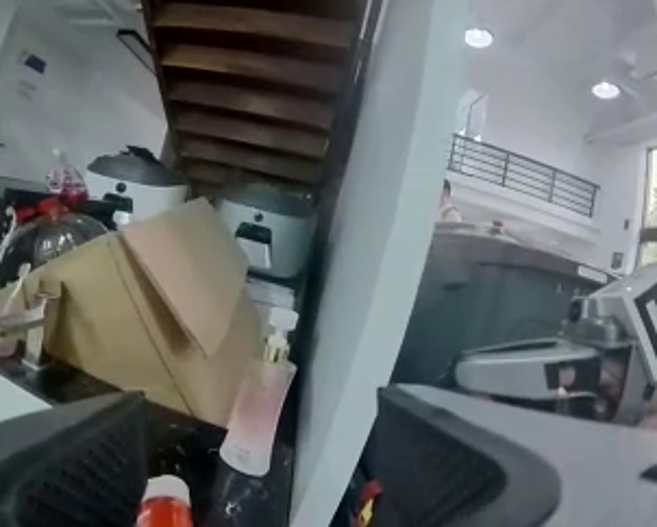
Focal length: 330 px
1. From where the camera is, is the spot at <70, 68> the more distant one compared to the spot at <286, 38>? Answer yes or no.
yes
2. Looking at this photo, what's the depth of the spot at <416, 155>? Round it. Don't use digits.
seventy-three centimetres
3. Could you estimate how far the spot at <7, 356> is from the camera? Round it. Don't use digits.
forty-four centimetres
4. What distance is the spot at <266, 86> from the camera at? Round it. Don't use digits.
one hundred ninety-four centimetres
5. Is the spot at <216, 92> or the spot at <273, 323> the nearer one?
the spot at <273, 323>
